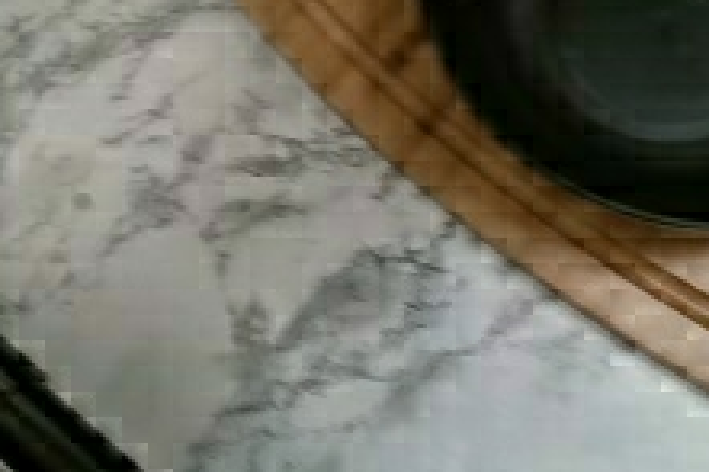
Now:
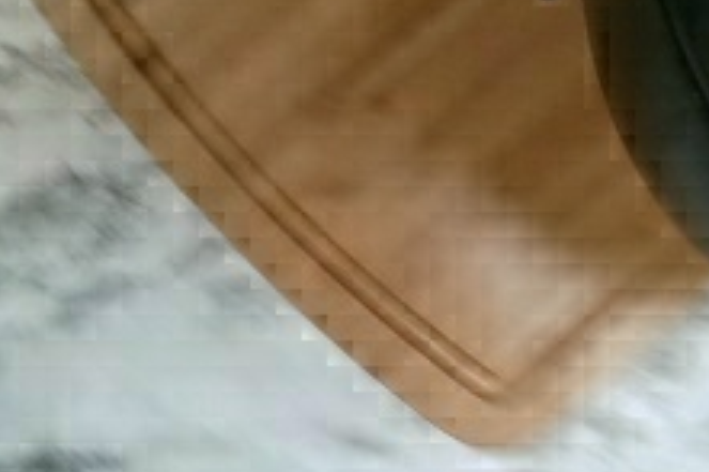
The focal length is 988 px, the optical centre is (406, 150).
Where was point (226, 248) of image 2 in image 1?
[543, 300]
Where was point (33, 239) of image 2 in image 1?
[343, 322]
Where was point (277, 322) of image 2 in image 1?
[616, 375]
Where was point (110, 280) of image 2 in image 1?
[430, 353]
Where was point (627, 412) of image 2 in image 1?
out of view
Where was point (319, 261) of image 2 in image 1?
[656, 291]
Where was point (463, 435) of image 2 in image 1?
out of view
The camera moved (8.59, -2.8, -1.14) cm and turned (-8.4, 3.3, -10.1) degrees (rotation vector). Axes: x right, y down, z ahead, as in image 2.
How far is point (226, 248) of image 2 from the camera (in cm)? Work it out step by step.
Match in image 1: (543, 300)
Lens distortion: small
Without the rotation = (543, 300) rotated by (8.4, -3.3, 10.1) degrees = (469, 171)
Disparity in x = 469 - 226 = 243 px
Pixels from centre = 469 - 406 = 63 px
Depth = (focal length × move right - pixels from centre × move ahead) / disparity = (988 × 8.59 - 63 × (-1.14)) / 243 = (8486.92 - (-71.82)) / 243 = 8558.74 / 243 = 35.2 cm
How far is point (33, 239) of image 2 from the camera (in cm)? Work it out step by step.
Match in image 1: (343, 322)
Lens distortion: small
Without the rotation = (343, 322) rotated by (8.4, -3.3, 10.1) degrees = (271, 158)
Disparity in x = 271 - 33 = 238 px
Pixels from centre = 271 - 406 = -135 px
Depth = (focal length × move right - pixels from centre × move ahead) / disparity = (988 × 8.59 - (-135) × (-1.14)) / 238 = (8486.92 - 153.9) / 238 = 8333.02 / 238 = 35.0 cm
